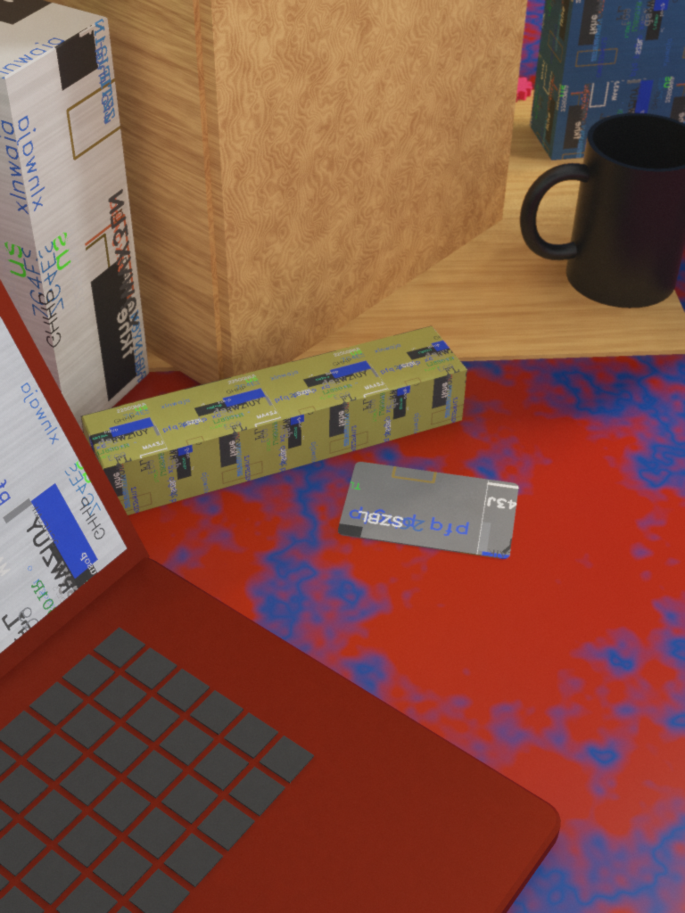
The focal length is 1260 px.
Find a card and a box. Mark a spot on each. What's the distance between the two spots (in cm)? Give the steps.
Card: pixel (430, 510), depth ≈ 64.2 cm
Box: pixel (276, 418), depth ≈ 63.8 cm
Difference across the image ≈ 9.1 cm
Depth difference = 64.2 − 63.8 = 0.4 cm
Distance = √(difference across the image² + depth difference²) = √(9.1² + 0.4²) = 9.1 cm
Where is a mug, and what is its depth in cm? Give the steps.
Location: (621, 211)
Edges: (602, 119), (602, 303)
Size in pixels = 303 − 119 = 184 px
True size ≈ 10.9 cm
Distance = focal length × true size / size in pixels = 1260 × 10.9 / 184 = 74.6 cm
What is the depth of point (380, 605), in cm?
59.6
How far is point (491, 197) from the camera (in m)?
0.815
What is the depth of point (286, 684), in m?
0.547
